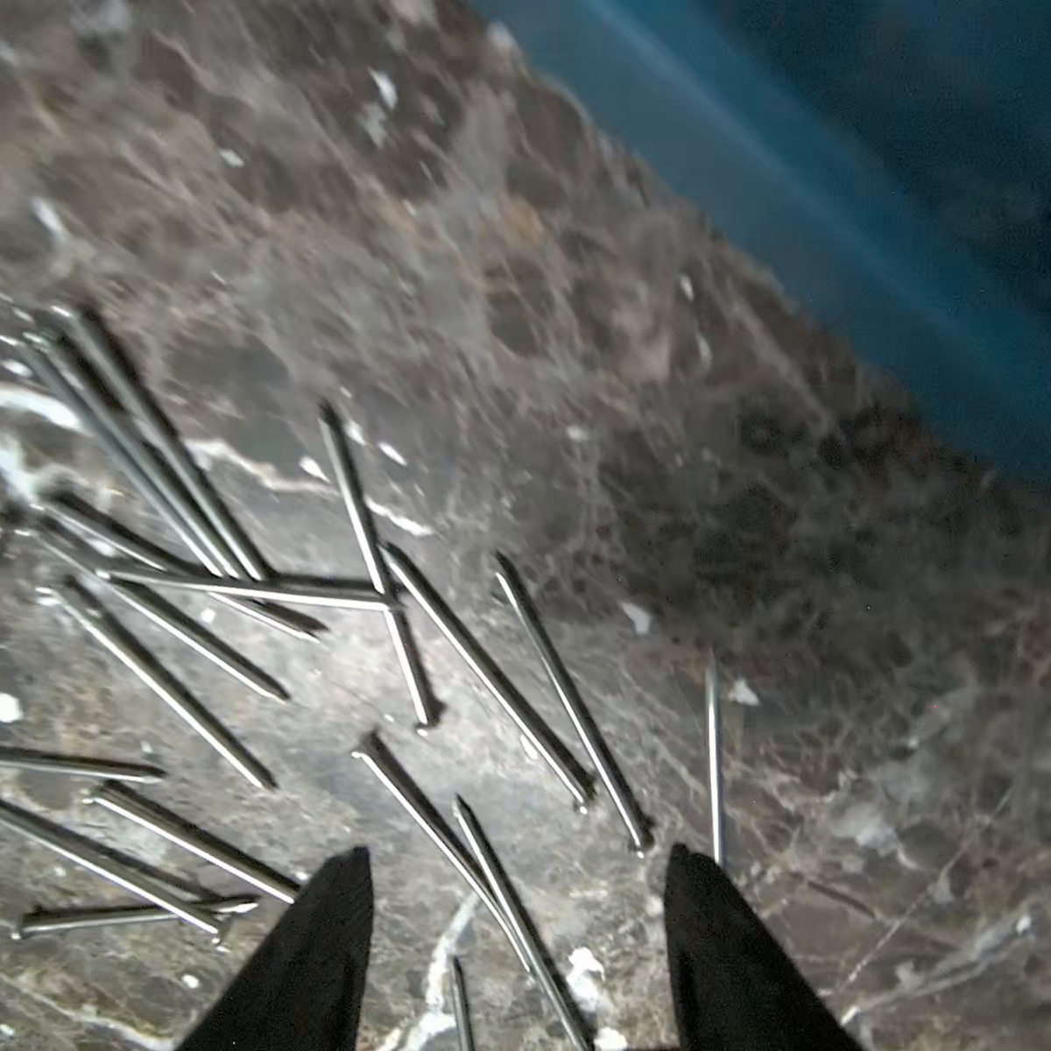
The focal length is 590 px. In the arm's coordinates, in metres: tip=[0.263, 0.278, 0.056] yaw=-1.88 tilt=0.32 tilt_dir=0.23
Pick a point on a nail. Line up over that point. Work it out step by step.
Nail: pixel (521, 603)
Going straight down, the gripper lands at: (545, 734)
Offset right in the picture ≈ -0.006 m
Offset up in the picture ≈ 0.029 m
Picture right, in the arm's axes = (cos(yaw), sin(yaw)) = (cos(-1.88), sin(-1.88)) = (-0.304, -0.953)
Picture up, in the arm's axes = (-sin(yaw), cos(yaw)) = (0.953, -0.304)
Move = offset right × picture right + offset up × picture up = -0.006 × (-0.304, -0.953) + 0.029 × (0.953, -0.304) = (0.029, -0.003) m
Goal = tip + move = (0.263, 0.278) + (0.029, -0.003) = (0.292, 0.275) m
Distance to move = √(0.029² + (-0.003)²) = 0.029 m
Lined up before moving (within 0.02 m)? 0.029 ≥ 0.02, so no
